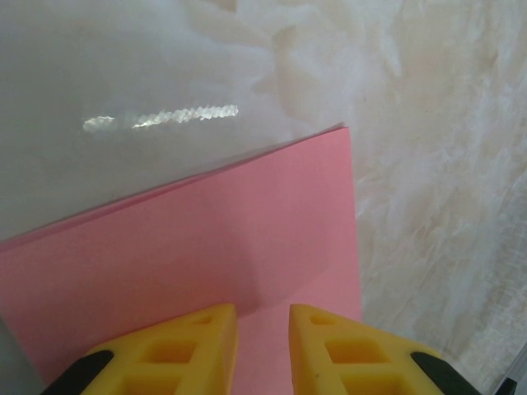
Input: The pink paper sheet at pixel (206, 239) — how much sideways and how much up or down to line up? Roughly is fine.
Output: 1 in left, then 1 in up.
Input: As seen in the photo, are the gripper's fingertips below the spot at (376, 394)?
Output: No.
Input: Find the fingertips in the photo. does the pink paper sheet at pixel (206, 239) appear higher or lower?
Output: Higher.
